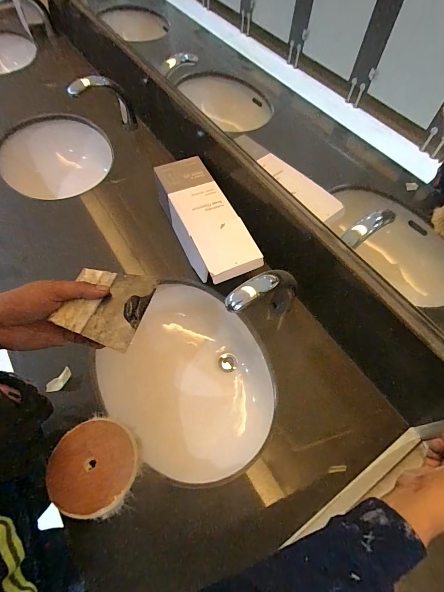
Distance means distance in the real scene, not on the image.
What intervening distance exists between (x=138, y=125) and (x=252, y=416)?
38.14 inches

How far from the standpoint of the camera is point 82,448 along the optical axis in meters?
0.505

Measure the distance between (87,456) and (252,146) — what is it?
0.831 m

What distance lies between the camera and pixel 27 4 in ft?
3.942

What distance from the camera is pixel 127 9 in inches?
67.09

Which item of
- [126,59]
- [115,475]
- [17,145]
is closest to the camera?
[115,475]

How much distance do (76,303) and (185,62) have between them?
3.171 ft

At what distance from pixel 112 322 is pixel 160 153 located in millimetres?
916

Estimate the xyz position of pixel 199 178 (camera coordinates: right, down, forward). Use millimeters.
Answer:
(-55, -288, 753)

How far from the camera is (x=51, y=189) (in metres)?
1.217

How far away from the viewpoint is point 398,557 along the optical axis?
1.020ft

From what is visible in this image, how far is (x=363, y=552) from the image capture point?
315 millimetres

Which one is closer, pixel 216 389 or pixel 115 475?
pixel 115 475

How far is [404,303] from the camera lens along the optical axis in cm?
49.3

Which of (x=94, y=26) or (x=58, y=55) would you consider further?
(x=58, y=55)

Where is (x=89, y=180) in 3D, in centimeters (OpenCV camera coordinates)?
(-50.6, -44.3, 118.2)

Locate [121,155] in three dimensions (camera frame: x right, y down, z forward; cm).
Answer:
(-36.9, -51.9, 113.6)

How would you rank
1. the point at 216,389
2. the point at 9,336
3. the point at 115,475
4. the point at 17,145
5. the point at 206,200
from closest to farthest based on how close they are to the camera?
1. the point at 9,336
2. the point at 115,475
3. the point at 206,200
4. the point at 216,389
5. the point at 17,145

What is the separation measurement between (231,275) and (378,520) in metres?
0.441

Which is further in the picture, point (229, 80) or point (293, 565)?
point (229, 80)

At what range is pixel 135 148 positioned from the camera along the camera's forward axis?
3.612 ft

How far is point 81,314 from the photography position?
14.38 inches

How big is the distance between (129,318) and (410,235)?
942 mm
